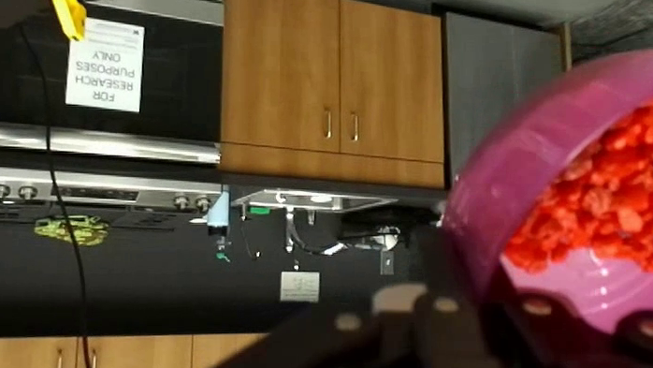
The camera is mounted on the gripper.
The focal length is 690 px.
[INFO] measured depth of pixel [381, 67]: 7.5 ft
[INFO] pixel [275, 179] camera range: 6.8 ft
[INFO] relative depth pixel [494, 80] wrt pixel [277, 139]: 1.2 ft
